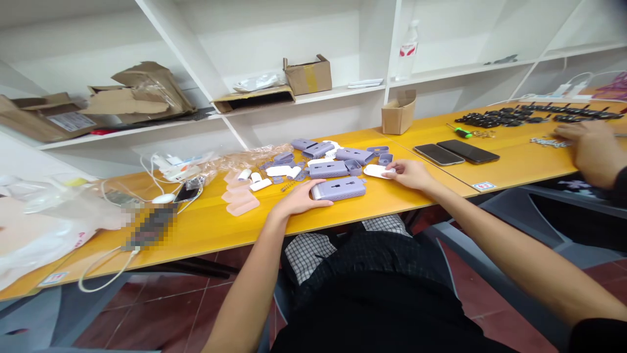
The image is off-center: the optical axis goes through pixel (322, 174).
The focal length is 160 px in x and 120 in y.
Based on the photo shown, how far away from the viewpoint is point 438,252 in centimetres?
46.9

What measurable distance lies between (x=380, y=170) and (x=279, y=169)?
0.332 meters

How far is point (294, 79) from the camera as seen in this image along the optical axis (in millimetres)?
736

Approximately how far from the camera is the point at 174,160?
27.76 inches

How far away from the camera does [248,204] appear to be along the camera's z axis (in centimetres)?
43.4

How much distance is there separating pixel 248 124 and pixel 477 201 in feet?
4.146

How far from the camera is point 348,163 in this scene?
532 mm

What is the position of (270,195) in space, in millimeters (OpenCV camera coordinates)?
(-157, 82, 472)

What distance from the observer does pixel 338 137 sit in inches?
29.60

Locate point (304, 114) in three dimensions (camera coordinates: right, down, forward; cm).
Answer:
(-12.0, -53.7, 104.6)

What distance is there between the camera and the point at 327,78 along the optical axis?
0.753 meters

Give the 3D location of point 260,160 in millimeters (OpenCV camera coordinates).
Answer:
(-251, -79, 634)

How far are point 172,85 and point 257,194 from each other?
69.6 centimetres

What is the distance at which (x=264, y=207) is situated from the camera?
1.426 feet

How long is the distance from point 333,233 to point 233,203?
15.03 inches

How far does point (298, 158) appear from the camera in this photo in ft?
2.091

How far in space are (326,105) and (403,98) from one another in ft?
1.589

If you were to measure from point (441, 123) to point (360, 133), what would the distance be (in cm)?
37.5
